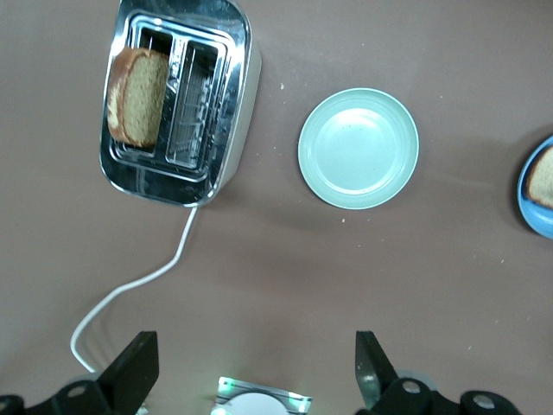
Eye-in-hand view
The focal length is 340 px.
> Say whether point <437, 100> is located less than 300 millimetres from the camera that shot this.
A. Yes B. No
B
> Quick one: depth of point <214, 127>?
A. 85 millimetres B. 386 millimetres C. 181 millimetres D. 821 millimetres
B
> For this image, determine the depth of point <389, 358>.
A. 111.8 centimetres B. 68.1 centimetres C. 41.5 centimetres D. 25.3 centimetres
B
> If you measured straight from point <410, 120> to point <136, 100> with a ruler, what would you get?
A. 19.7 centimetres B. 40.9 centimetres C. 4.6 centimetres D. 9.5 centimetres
B
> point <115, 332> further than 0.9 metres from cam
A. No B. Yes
A
